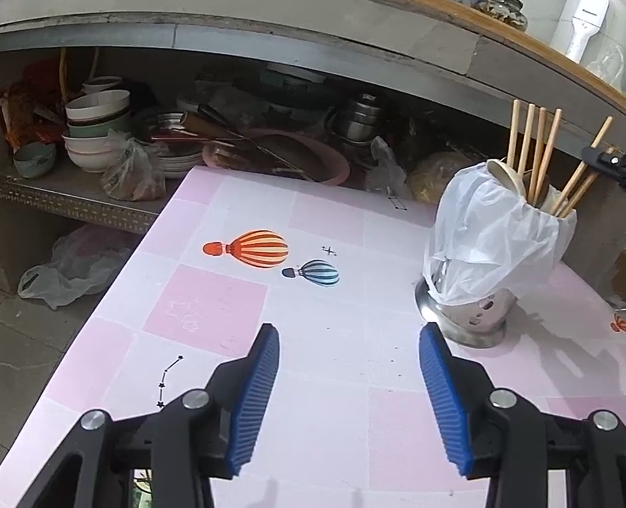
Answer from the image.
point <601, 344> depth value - 0.377 metres
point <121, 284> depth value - 0.316 metres
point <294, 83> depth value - 0.745 metres
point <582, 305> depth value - 0.446 metres
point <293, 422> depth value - 0.248 metres
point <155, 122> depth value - 0.659 metres
